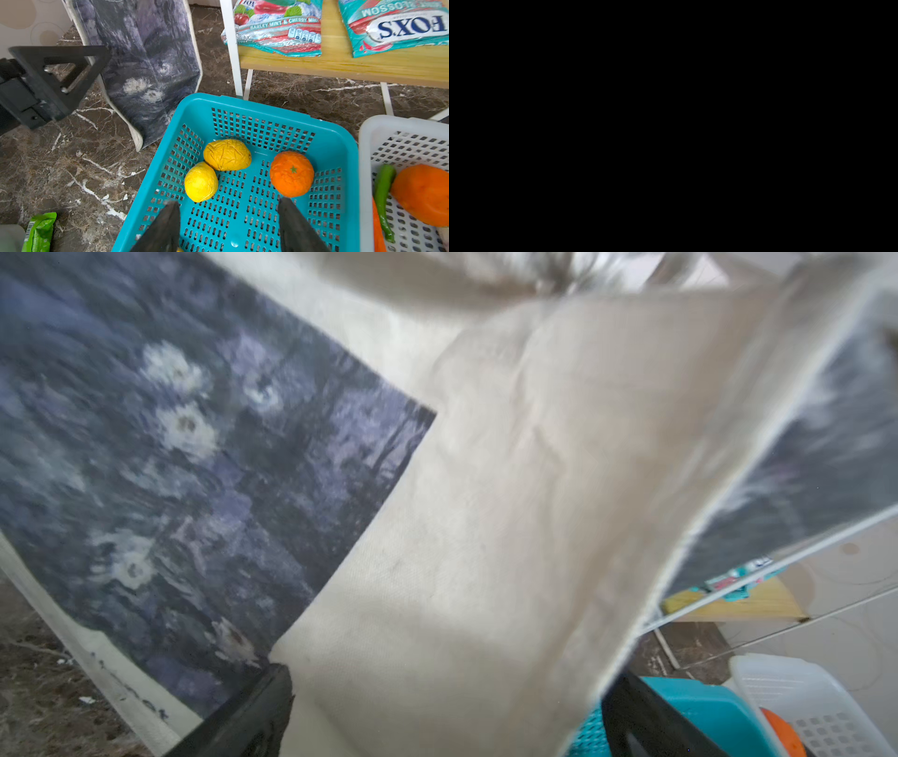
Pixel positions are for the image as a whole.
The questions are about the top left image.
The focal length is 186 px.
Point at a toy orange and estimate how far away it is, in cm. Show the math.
Pixel: (291, 174)
Edge pixels: (269, 174), (314, 174)
Apparent span = 314 - 269 = 45 px
Physical span: about 6.8 cm
Depth = focal length * physical span / apparent span = 186 * 6.8 / 45 = 28.1 cm
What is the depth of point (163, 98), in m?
0.32
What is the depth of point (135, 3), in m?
0.21
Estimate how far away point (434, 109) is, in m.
0.36
